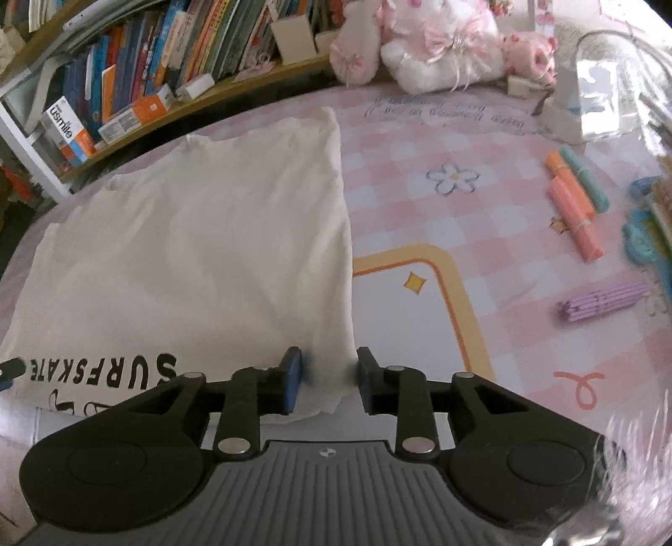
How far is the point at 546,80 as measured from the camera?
0.843 ft

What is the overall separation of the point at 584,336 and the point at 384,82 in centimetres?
37.9

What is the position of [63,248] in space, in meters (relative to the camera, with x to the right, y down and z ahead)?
(-0.372, -0.043, 0.330)

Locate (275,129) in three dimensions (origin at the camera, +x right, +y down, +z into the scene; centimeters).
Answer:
(-5.4, -16.4, 31.4)

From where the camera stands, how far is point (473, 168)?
0.235m

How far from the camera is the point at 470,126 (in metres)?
0.269

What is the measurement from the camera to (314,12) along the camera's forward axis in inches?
13.11

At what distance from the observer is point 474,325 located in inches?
6.54

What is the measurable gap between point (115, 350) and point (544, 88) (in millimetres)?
542

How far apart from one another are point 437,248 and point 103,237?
35.9 centimetres

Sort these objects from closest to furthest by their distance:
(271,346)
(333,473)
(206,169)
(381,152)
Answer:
(333,473) → (271,346) → (381,152) → (206,169)

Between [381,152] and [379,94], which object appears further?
[379,94]

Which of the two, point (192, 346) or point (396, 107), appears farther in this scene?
point (396, 107)

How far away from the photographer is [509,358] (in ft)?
0.491

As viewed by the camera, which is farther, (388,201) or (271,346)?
(388,201)

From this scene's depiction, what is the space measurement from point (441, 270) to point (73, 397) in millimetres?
322

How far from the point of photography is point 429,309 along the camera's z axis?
17.9cm

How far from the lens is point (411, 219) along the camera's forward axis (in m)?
0.220

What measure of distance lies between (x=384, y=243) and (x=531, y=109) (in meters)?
0.272

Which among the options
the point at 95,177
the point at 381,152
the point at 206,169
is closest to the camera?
the point at 381,152

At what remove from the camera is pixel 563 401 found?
0.413 ft

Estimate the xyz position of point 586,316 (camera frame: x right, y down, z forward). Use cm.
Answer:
(15.6, 2.2, 13.8)

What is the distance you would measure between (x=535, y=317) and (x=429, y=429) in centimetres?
14.1
